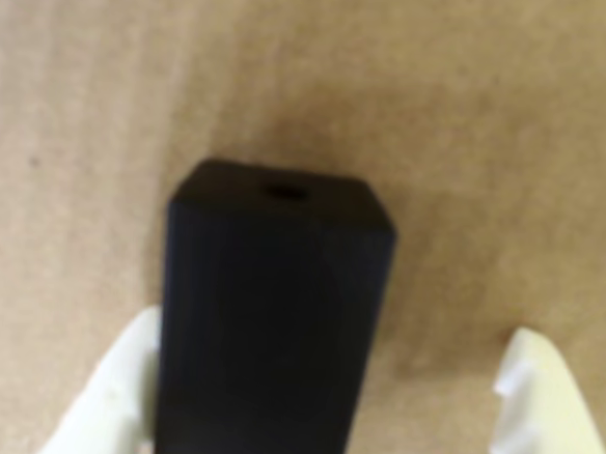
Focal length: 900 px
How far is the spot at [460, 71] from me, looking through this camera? 3.4 inches.
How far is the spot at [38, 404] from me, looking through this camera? 4.3 inches.
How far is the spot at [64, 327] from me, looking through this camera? 4.0 inches.
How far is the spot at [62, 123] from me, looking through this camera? 3.6 inches.
